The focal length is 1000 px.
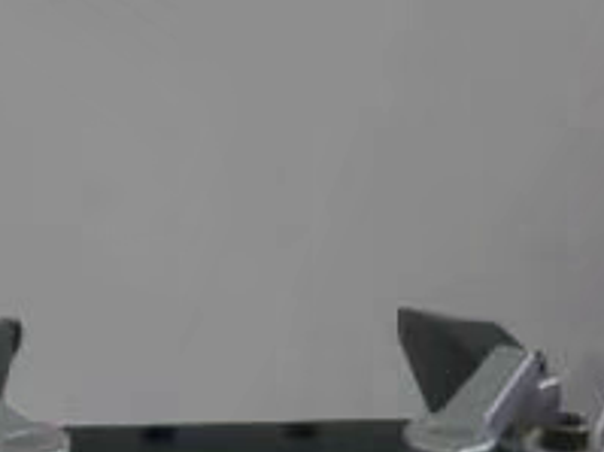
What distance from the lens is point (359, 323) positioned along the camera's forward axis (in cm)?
48.8

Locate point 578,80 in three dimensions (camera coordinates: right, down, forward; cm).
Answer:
(12.5, -6.8, 47.0)

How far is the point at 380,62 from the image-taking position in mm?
455

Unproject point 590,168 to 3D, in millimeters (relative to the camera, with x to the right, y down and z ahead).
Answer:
(133, -28, 484)

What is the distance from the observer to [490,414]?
0.17m

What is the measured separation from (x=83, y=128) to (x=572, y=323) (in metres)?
0.25

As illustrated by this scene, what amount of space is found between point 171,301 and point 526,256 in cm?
16.8

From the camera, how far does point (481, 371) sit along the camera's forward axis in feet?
0.61

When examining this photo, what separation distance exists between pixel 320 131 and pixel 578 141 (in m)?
0.12

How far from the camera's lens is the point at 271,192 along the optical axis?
1.528ft

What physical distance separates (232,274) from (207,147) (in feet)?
0.20

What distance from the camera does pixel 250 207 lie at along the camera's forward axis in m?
0.47

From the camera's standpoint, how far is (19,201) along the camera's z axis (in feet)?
1.48

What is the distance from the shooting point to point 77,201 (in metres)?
0.46

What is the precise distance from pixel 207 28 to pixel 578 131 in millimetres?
178

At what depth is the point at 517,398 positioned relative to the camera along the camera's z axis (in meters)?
0.18

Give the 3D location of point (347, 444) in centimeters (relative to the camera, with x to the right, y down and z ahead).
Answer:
(0.7, 3.5, 17.0)

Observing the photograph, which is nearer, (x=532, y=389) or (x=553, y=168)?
(x=532, y=389)

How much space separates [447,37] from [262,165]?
3.99 inches

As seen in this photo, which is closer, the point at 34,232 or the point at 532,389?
the point at 532,389
